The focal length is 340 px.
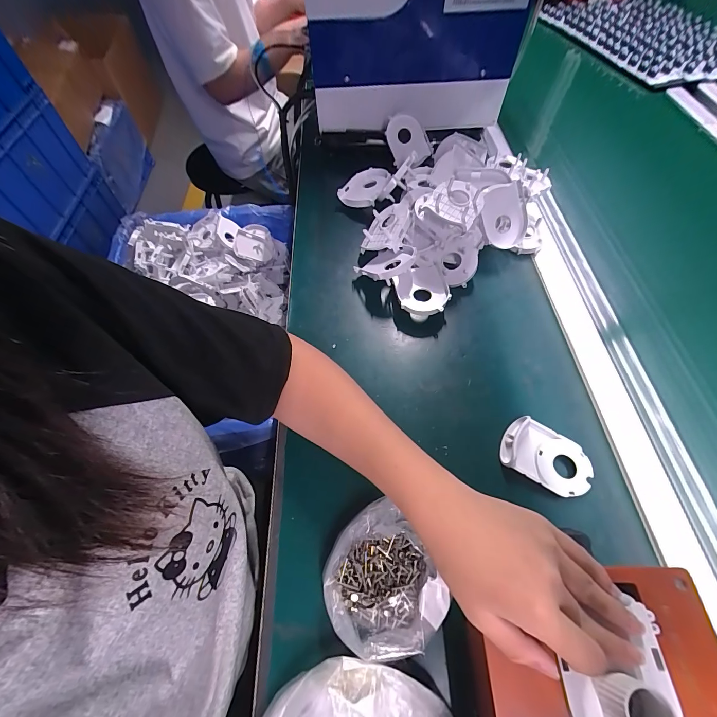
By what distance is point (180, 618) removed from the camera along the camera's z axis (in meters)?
0.23

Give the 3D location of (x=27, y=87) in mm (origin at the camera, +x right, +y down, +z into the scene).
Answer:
(-954, -781, 969)

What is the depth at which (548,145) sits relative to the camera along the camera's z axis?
1.08 meters

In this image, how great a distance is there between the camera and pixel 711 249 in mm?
1017

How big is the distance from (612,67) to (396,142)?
1.917ft

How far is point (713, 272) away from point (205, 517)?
1.52 metres

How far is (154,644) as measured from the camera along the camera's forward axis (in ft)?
0.72

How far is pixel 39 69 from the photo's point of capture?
109.4 centimetres

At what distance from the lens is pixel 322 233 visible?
52.7 centimetres

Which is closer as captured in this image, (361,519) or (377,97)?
(361,519)

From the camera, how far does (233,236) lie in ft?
2.36

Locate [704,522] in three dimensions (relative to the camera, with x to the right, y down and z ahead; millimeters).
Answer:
(333, 157, 323)

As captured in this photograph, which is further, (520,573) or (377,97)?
(377,97)

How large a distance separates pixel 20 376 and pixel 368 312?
0.34 meters

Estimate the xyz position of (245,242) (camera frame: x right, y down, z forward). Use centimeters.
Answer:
(-24.3, -24.9, 72.0)

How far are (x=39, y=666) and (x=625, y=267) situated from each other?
1.71m

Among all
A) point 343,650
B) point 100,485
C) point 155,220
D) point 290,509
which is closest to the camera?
point 100,485

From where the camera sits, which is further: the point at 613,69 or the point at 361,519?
the point at 613,69

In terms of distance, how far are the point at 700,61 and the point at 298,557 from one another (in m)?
1.16

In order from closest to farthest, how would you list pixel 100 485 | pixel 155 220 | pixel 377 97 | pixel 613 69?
pixel 100 485 < pixel 377 97 < pixel 155 220 < pixel 613 69

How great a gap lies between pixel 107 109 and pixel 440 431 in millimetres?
1819

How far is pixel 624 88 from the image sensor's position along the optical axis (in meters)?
0.74

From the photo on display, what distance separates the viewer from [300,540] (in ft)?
1.02
